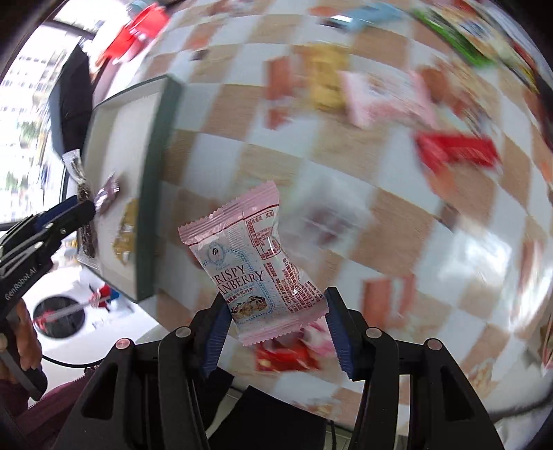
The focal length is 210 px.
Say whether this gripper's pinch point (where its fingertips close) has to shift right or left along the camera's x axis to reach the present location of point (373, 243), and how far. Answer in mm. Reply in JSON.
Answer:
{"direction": "right", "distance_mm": 104}

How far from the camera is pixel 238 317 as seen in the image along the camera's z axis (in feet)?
0.36

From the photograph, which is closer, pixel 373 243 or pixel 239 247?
pixel 239 247

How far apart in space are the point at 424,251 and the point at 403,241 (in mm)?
31

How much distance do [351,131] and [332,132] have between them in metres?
0.02

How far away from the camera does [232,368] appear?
287mm

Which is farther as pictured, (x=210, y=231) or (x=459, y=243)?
(x=459, y=243)

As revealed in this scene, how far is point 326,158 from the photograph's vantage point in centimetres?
22.5

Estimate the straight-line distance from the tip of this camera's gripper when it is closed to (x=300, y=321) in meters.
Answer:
0.03

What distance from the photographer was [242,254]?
102 mm

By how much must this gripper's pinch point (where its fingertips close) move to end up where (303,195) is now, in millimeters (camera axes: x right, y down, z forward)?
(27, -82, 106)

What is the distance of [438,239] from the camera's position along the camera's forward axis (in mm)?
195

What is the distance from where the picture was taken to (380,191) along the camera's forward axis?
8.35 inches

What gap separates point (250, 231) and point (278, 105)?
0.21 m

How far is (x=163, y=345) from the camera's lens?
66mm

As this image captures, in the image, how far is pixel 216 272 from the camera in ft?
0.34

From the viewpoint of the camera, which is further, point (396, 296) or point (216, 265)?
point (396, 296)

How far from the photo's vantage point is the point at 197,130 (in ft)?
0.88

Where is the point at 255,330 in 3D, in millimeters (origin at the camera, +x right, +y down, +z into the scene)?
(-12, 52, 110)

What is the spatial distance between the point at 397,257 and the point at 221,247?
0.645 ft

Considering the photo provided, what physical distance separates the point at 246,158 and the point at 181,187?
0.357 ft

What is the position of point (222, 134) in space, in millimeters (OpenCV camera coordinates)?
(-76, -137, 258)

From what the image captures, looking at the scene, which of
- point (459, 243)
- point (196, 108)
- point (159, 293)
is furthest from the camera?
point (159, 293)

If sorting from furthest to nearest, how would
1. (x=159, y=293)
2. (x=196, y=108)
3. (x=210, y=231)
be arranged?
1. (x=159, y=293)
2. (x=196, y=108)
3. (x=210, y=231)

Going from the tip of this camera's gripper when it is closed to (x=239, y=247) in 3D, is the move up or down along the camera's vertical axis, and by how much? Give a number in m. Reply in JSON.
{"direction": "up", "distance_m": 0.031}

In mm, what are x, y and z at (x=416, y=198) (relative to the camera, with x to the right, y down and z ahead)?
(155, -43, 199)

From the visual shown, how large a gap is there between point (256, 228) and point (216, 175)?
194 mm
